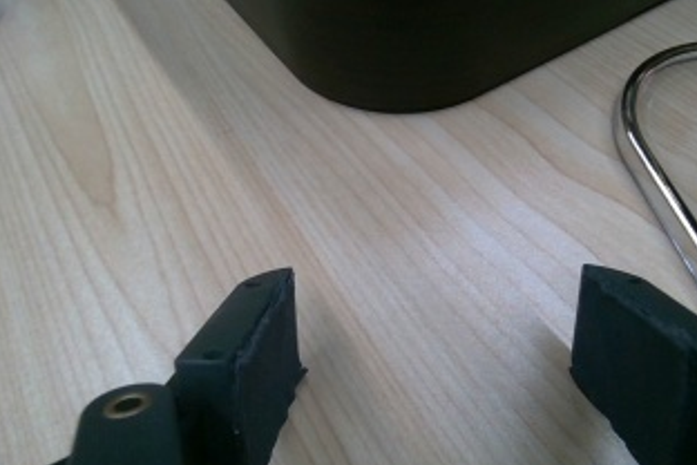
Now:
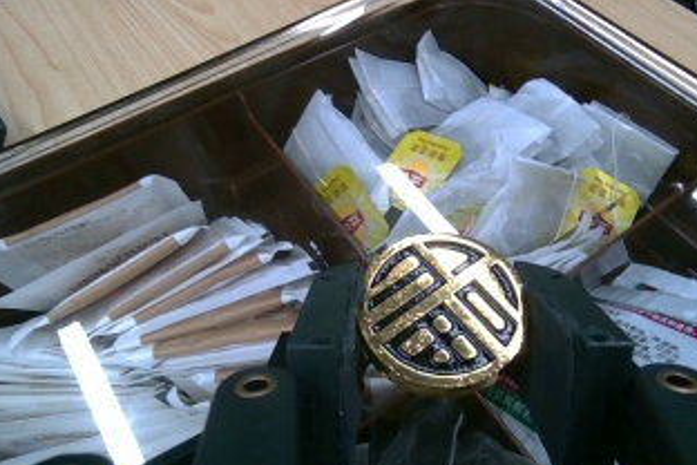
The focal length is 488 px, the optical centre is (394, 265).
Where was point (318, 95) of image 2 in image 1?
out of view
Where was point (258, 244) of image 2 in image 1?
out of view
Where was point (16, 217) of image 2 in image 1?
out of view
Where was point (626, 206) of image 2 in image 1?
out of view
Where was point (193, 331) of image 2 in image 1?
out of view
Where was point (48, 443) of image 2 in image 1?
out of view
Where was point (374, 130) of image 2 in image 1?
out of view
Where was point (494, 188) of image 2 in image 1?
out of view
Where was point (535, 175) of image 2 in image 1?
out of view
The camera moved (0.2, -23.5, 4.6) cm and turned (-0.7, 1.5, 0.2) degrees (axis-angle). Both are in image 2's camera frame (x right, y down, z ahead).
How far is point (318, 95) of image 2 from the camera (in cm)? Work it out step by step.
Same point in image 1: out of view, so can't triangulate
Depth by eye ≈ 18.6 cm
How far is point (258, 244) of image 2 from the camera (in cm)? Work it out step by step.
Same point in image 1: out of view, so can't triangulate
Depth by eye ≈ 17.0 cm
